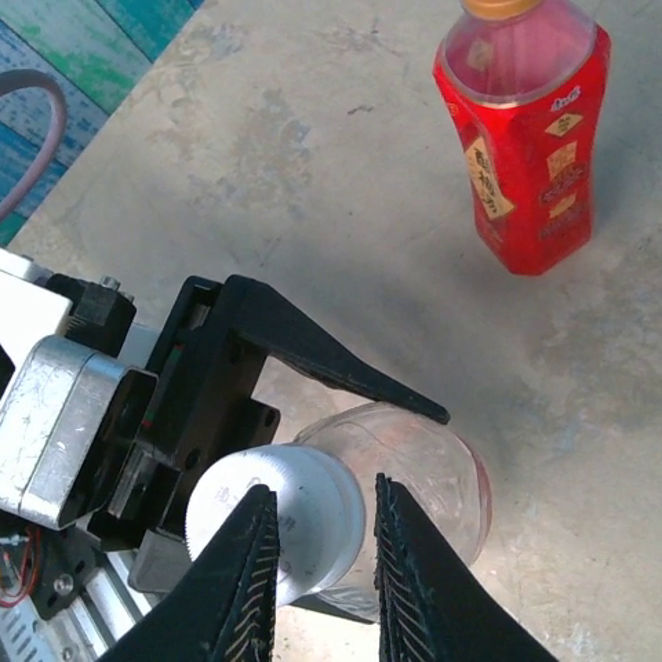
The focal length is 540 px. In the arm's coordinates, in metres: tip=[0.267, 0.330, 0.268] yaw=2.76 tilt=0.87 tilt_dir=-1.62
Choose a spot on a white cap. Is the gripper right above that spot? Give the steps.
White cap: pixel (320, 499)
Where the gripper would land: (348, 511)
Offset right in the picture: about -0.005 m
Offset up in the picture: about 0.002 m
Picture right, in the arm's axes = (cos(yaw), sin(yaw)) = (cos(2.76), sin(2.76)) = (-0.928, 0.372)
Picture up, in the arm's axes = (-sin(yaw), cos(yaw)) = (-0.372, -0.928)
Move = offset right * picture right + offset up * picture up = -0.005 * (-0.928, 0.372) + 0.002 * (-0.372, -0.928) = (0.004, -0.004) m
New position = tip + move = (0.267, 0.330) + (0.004, -0.004) = (0.271, 0.326) m
Length of the move = sqrt(0.004^2 + (-0.004)^2) = 0.006 m
Lined up (within 0.02 m)? 0.006 < 0.02, so yes
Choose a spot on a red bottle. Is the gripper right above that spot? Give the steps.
Red bottle: pixel (522, 65)
Where the gripper would land: (348, 511)
Offset right in the picture: about 0.046 m
Offset up in the picture: about 0.155 m
Picture right, in the arm's axes = (cos(yaw), sin(yaw)) = (cos(2.76), sin(2.76)) = (-0.928, 0.372)
Picture up, in the arm's axes = (-sin(yaw), cos(yaw)) = (-0.372, -0.928)
Move = offset right * picture right + offset up * picture up = 0.046 * (-0.928, 0.372) + 0.155 * (-0.372, -0.928) = (-0.100, -0.127) m
New position = tip + move = (0.267, 0.330) + (-0.100, -0.127) = (0.167, 0.203) m
Length of the move = sqrt((-0.100)^2 + (-0.127)^2) = 0.162 m
Lined up (within 0.02 m)? 0.162 >= 0.02, so no
